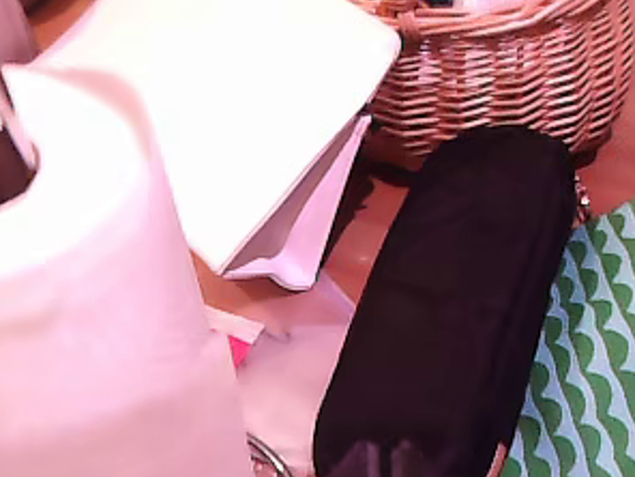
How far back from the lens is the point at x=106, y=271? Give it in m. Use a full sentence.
The point at x=106, y=271 appears at a camera distance of 0.247 meters.

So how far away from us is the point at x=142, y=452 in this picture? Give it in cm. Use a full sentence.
The point at x=142, y=452 appears at a camera distance of 26.1 centimeters.

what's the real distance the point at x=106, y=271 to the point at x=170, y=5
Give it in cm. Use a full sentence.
The segment joining the point at x=106, y=271 and the point at x=170, y=5 has a length of 35.9 centimeters.

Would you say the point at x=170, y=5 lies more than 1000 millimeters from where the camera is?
nope

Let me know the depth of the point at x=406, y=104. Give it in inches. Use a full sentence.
The point at x=406, y=104 sits 20.9 inches from the camera.

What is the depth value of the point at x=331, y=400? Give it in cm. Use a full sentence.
The point at x=331, y=400 lies at roughly 41.6 centimeters from the camera.

